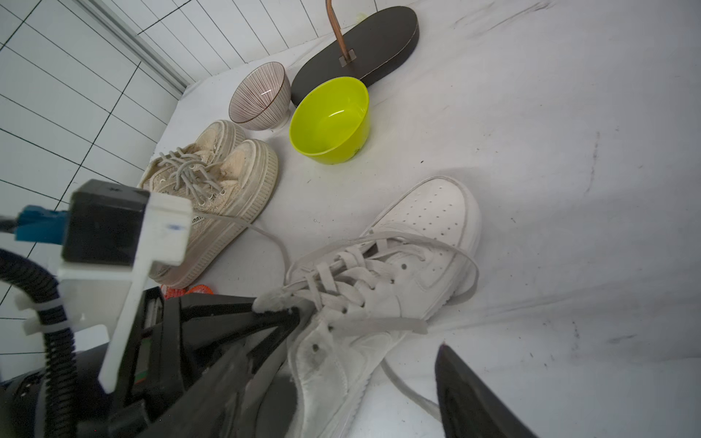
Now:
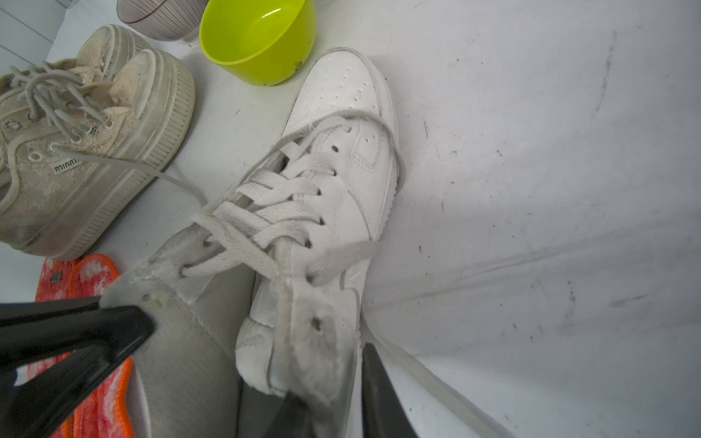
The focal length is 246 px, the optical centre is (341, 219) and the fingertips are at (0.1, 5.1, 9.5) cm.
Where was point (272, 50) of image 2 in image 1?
[342, 145]
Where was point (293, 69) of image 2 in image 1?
[353, 154]
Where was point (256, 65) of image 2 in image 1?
[329, 155]
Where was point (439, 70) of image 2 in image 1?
[464, 156]
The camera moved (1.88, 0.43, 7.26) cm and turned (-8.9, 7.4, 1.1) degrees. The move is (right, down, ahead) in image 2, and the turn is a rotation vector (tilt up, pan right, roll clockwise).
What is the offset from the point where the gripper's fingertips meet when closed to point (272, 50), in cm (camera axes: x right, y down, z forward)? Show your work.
Match in image 1: (342, 145)
Lens distortion: small
Corrected for the turn = (342, 145) rotated by (8.9, -7.4, -1.1) degrees = (307, 100)
Shift in y = 100 - 50 = 50 px
Pixels from centre = 100 - 219 = -119 px
Depth = (focal length · move down - pixels from centre · move ahead) / shift = (246 · 0.43 - (-119) · 7.26) / 50 = (105.78 - (-863.94)) / 50 = 969.72 / 50 = 19.4 cm
Right of the camera ≈ -5.4 cm
Down from the camera ≈ -12.5 cm
Offset = (right, down, depth) - fingertips = (-5.4, -12.5, 19.4) - (0.1, 5.1, 9.5) = (-5.5, -17.6, 9.9) cm
Between the fingers? no
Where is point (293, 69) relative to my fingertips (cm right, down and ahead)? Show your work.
Match in image 1: (353, 154)
Lens distortion: small, but non-square pixels can throw off triangulation
Estimated depth ≈ 23.3 cm
Right of the camera ≈ -4.5 cm
Down from the camera ≈ -13.2 cm
Offset = (right, down, depth) - fingertips = (-4.5, -13.2, 23.3) - (0.1, 5.1, 9.5) = (-4.6, -18.3, 13.8) cm
Between the fingers? no
